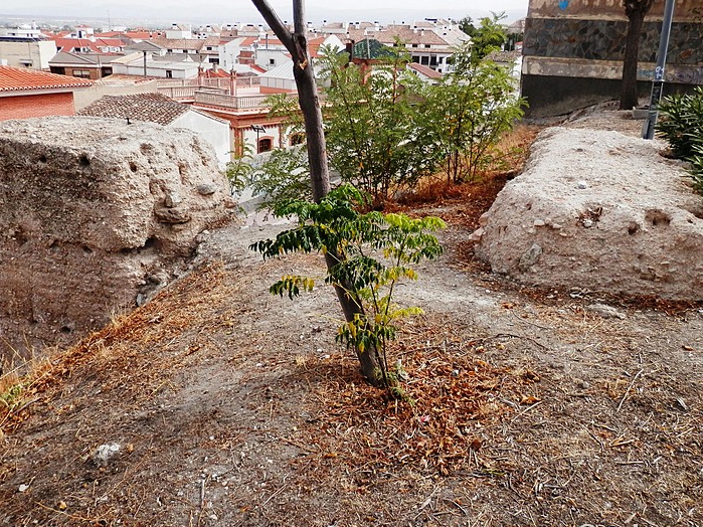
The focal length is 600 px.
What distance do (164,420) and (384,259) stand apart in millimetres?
2806

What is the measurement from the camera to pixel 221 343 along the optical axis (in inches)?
180

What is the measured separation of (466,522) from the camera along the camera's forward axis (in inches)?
108

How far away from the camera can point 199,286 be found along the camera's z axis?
6134 mm

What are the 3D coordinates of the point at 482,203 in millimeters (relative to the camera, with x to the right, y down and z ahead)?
(1760, -807, 8043)

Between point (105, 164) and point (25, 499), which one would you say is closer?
point (25, 499)

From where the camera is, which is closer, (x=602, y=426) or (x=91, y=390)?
(x=602, y=426)

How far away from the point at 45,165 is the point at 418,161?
4771 mm

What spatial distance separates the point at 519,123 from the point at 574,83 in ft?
5.61

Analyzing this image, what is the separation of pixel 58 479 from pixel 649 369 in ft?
11.8

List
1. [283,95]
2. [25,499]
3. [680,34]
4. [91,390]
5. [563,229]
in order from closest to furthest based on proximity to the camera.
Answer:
1. [25,499]
2. [91,390]
3. [563,229]
4. [283,95]
5. [680,34]

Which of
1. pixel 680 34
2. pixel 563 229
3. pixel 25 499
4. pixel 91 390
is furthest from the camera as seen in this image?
pixel 680 34

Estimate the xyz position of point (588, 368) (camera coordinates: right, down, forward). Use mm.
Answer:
(1516, 670, 3836)

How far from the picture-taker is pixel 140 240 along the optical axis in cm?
634

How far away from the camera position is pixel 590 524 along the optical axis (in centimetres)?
270

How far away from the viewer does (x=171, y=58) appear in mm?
53127

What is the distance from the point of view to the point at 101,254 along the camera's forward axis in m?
6.25

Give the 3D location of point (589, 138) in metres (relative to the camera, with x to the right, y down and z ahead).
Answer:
(3.27, -1.72, 8.20)

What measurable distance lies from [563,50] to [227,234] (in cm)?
1220

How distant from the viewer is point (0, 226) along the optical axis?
6521 millimetres

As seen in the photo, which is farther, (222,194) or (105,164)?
(222,194)

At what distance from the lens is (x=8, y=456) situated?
145 inches

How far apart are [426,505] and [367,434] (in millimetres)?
557
